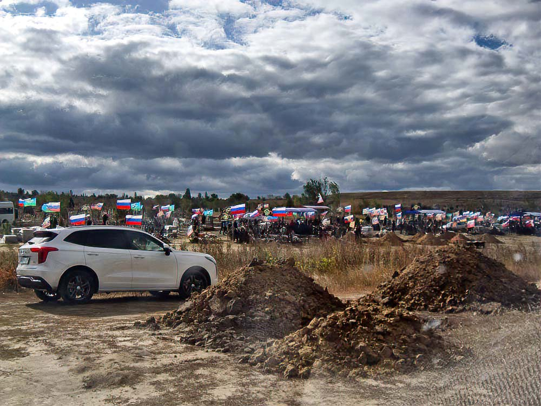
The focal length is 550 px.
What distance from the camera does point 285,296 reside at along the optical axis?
8.05m

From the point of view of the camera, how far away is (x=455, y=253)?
1034 centimetres

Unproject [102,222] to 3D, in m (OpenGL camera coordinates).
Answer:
(-12.37, -1.45, -40.22)

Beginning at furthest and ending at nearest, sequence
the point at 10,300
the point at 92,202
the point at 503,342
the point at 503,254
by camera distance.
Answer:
the point at 92,202 > the point at 503,254 > the point at 10,300 > the point at 503,342

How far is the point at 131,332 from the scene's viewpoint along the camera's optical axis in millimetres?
7812

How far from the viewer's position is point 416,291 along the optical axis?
9.69m

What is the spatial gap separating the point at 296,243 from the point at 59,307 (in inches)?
603

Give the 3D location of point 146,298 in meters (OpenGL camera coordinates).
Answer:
(-2.85, -2.19, -12.55)

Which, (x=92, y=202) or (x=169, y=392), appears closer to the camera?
(x=169, y=392)

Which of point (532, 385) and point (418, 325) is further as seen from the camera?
point (418, 325)

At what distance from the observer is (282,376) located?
5.84 m

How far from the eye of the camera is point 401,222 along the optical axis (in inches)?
1924

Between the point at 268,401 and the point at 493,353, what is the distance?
2.83 meters

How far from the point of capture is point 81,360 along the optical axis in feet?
20.3

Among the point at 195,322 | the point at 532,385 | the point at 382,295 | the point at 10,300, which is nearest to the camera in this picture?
the point at 532,385

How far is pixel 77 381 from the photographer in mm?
5512

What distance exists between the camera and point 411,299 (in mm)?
9602

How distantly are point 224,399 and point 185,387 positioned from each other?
0.52 meters

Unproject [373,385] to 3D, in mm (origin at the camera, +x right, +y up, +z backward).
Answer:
(1039, -1846, -5539)

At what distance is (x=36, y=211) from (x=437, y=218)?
44136mm

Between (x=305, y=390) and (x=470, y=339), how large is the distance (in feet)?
8.89

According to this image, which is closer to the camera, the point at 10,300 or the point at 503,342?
the point at 503,342

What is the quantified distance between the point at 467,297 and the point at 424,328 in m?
2.54
